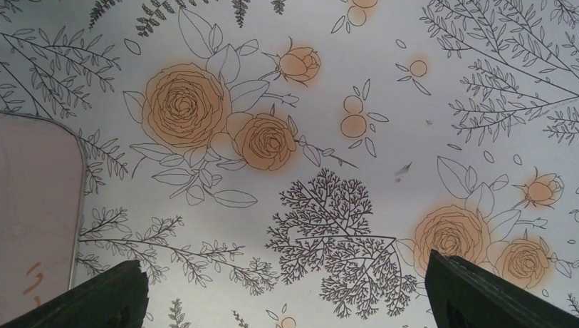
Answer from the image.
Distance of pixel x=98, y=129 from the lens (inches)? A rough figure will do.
Approximately 5 inches.
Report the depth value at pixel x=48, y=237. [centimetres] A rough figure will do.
Its depth is about 12 centimetres.
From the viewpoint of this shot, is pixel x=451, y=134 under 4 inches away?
No
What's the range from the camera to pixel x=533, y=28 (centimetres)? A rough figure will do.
It's roughly 15 centimetres from the lens.
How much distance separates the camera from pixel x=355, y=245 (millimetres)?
151 millimetres, roughly.
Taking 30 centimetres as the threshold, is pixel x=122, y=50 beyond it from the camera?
No
